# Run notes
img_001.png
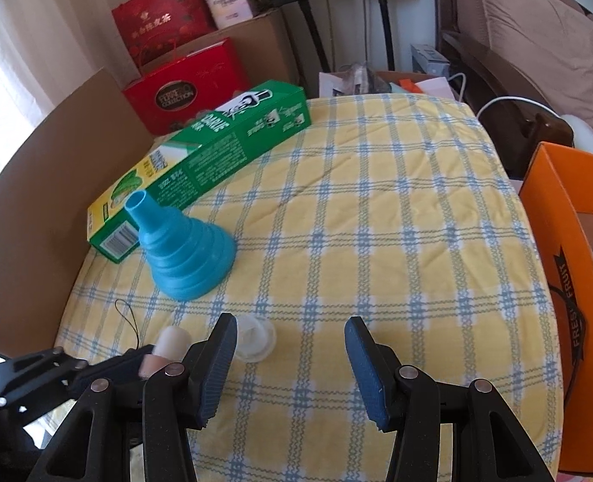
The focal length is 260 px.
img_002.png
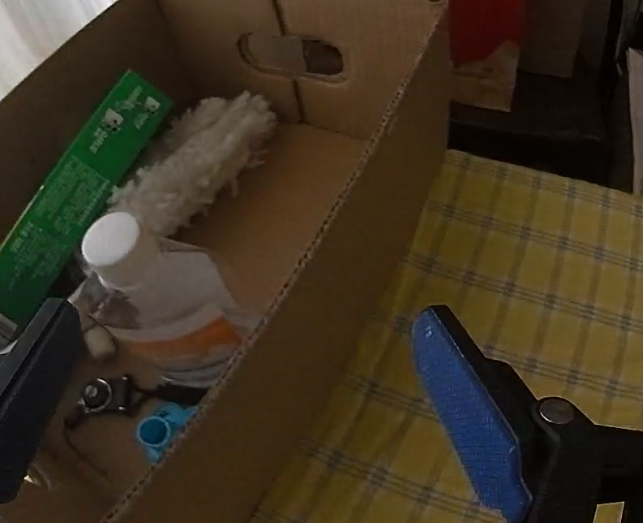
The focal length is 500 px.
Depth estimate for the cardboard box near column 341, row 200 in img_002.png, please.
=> 7.4 inches
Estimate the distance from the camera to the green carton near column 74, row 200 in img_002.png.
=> 11.7 inches
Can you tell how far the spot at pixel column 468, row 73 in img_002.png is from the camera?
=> 23.8 inches
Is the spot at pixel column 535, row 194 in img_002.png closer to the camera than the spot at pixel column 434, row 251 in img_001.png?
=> nope
